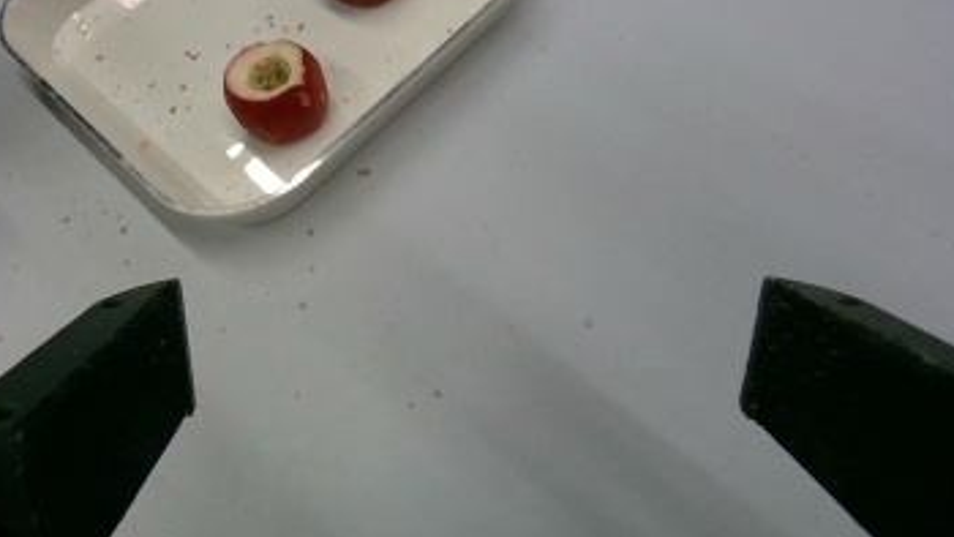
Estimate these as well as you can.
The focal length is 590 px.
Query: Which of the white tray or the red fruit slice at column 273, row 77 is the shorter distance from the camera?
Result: The red fruit slice is closer to the camera.
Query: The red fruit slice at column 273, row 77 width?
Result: Approximately 2.8 centimeters.
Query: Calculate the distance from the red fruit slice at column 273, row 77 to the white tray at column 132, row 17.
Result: Straight line: 8.2 centimeters.
